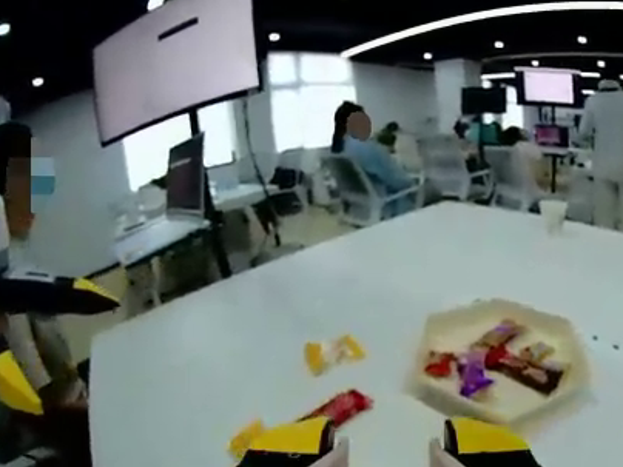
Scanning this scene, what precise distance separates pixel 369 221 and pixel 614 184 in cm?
164.9

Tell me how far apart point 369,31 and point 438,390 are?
208.86 inches

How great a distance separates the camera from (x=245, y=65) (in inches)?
27.91

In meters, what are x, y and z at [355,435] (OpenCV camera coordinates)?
(0.034, 0.196, 0.274)

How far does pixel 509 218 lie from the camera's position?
0.850 meters

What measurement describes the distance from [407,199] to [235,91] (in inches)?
57.76

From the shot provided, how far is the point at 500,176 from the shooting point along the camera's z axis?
2.081 m

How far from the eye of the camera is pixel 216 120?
4668mm

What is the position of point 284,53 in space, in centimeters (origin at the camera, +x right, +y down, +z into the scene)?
(-60.7, -301.0, 490.3)

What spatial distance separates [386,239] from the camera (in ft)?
2.715

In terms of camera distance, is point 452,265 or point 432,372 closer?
point 432,372

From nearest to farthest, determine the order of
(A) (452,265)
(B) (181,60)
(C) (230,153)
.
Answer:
1. (A) (452,265)
2. (B) (181,60)
3. (C) (230,153)

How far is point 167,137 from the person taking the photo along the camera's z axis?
13.723ft

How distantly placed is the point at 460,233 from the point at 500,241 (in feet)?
0.378

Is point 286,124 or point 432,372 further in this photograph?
point 286,124

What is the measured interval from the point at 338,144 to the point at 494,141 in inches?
96.73

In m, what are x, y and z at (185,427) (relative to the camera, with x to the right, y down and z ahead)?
(-0.162, 0.217, 0.317)

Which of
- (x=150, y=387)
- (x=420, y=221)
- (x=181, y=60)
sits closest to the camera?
(x=150, y=387)

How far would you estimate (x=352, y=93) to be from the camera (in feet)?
18.405

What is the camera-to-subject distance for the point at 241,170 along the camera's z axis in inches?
194.36

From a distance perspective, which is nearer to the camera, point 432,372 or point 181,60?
point 432,372

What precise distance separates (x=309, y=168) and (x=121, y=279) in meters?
3.291

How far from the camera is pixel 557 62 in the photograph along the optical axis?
4153 mm
